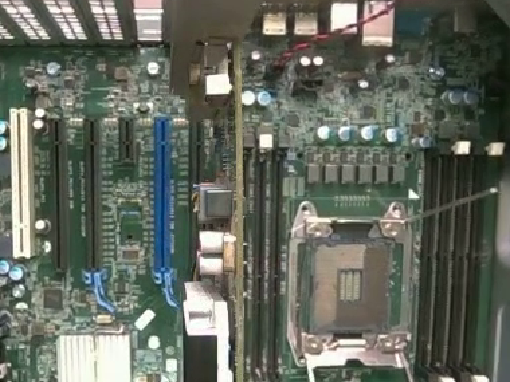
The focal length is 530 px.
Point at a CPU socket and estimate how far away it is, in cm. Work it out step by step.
Location: (348, 264)
Opposite edges: (347, 361), (350, 218)
Size in pixels = √((350 − 347)² + (361 − 218)²) = 143 px
True size ≈ 8.7 cm
Distance from the camera = focal length × true size ÷ size in pixels = 530 × 8.7 ÷ 143 = 32.2 cm
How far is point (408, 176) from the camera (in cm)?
32.1
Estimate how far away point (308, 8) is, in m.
0.294
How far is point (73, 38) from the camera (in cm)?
29.3
